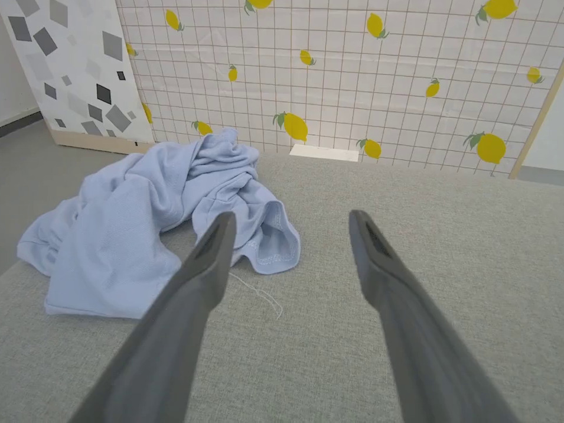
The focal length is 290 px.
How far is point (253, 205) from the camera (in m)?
0.295
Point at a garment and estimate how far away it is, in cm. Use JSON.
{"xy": [140, 222], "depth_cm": 23.2}
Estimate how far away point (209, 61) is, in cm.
89.2
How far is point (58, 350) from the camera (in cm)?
20.7
